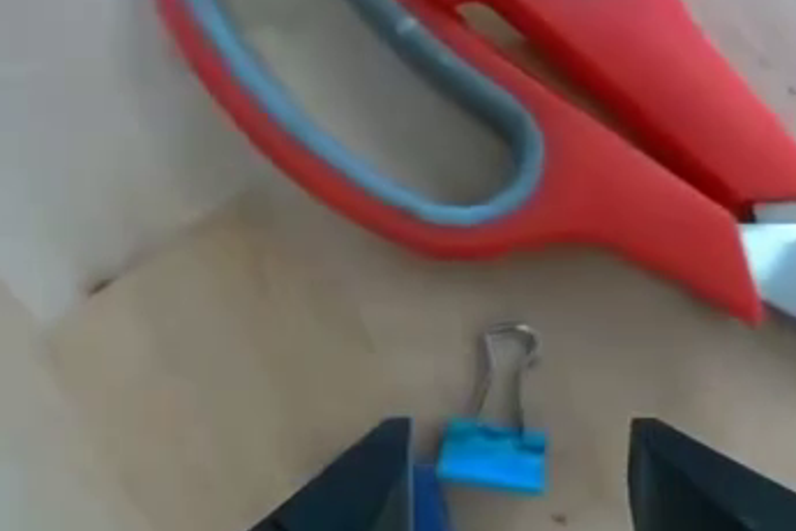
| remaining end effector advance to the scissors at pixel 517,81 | 1.0 cm |
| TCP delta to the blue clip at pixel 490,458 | left: 0.7 cm / down: 0.1 cm / forward: 0.0 cm |
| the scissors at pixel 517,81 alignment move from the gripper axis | left: 0.4 cm / up: 5.1 cm |
